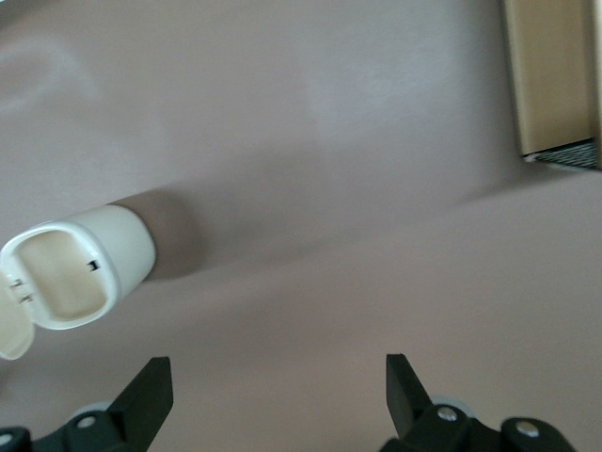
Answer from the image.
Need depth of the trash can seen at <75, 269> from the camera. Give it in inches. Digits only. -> 18.5
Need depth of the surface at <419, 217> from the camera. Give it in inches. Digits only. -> 20.3
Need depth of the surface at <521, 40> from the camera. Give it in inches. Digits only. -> 16.8
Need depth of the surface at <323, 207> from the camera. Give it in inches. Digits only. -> 20.5
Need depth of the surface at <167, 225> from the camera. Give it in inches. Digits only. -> 21.4
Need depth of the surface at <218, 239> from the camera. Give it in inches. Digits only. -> 21.4
